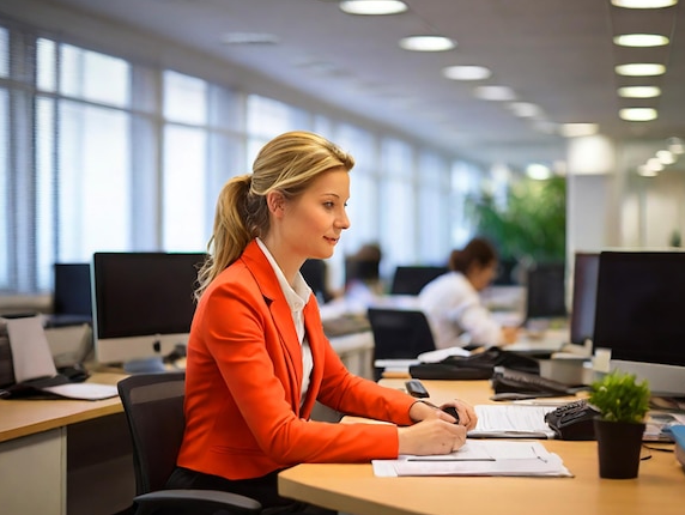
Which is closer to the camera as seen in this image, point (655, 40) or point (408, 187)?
point (655, 40)

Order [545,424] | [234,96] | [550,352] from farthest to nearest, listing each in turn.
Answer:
1. [234,96]
2. [550,352]
3. [545,424]

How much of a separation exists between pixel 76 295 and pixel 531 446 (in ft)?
10.1

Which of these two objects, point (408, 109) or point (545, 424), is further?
point (408, 109)

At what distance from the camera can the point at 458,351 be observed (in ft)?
11.9

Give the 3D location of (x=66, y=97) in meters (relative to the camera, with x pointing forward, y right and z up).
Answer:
(5.71, -1.78, 1.03)

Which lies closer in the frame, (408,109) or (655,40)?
(655,40)

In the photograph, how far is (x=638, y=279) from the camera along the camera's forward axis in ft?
9.48

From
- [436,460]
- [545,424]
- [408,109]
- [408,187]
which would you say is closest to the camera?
[436,460]

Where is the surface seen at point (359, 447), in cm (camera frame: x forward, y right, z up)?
(195, 4, -42)

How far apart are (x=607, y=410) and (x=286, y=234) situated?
2.90 ft

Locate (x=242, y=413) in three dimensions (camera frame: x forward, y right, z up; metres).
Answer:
(2.01, -0.23, -0.35)

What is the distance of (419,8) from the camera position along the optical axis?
5.22m

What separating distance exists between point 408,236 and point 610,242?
3344 mm

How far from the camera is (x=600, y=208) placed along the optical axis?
10.4m

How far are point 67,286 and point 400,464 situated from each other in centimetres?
316

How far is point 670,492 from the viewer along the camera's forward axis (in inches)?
71.7

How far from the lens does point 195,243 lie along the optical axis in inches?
290

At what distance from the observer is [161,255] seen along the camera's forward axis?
400cm

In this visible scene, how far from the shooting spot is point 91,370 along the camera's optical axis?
405cm

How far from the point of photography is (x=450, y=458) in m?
2.00

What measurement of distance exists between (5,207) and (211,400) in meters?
3.56

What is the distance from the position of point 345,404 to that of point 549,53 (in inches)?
184
